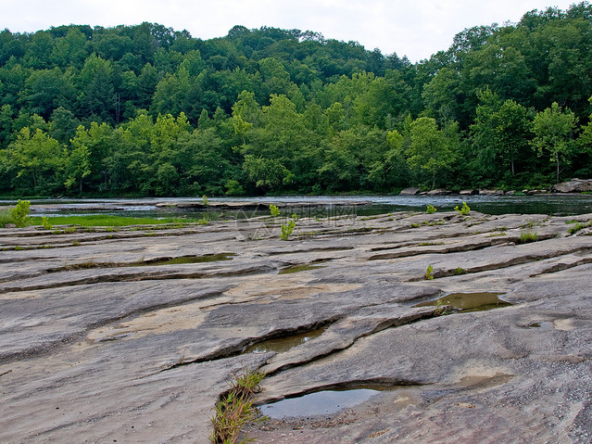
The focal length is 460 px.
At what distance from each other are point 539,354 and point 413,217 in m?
23.9

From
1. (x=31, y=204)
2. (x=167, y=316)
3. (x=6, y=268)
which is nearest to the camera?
(x=167, y=316)

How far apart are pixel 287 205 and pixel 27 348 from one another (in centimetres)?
4327

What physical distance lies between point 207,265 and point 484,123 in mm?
75202

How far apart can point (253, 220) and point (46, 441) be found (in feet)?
86.2

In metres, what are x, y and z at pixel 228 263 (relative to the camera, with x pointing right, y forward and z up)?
(-1.95, 13.15, -1.20)

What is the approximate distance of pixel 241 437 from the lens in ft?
12.6

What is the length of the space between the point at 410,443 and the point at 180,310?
5.55 metres

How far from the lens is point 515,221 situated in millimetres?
23722

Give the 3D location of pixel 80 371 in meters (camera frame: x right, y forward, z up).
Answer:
(-2.51, 5.30, -1.73)

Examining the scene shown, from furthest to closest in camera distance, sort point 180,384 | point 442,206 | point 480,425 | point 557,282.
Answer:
point 442,206
point 557,282
point 180,384
point 480,425

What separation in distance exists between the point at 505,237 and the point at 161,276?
40.5 feet

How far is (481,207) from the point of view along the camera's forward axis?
4276cm

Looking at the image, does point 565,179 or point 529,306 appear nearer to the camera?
point 529,306

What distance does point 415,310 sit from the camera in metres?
7.74

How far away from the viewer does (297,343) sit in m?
6.63

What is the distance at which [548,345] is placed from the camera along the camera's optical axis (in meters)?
5.81

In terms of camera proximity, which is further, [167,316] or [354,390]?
[167,316]

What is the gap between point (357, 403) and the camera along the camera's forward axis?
4.63 meters

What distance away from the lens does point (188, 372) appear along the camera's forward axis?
530 centimetres

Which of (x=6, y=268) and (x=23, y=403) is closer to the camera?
(x=23, y=403)

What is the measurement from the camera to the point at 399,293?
9.14 metres

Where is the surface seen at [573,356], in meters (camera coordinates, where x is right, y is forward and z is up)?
(3.25, 5.35, -1.58)
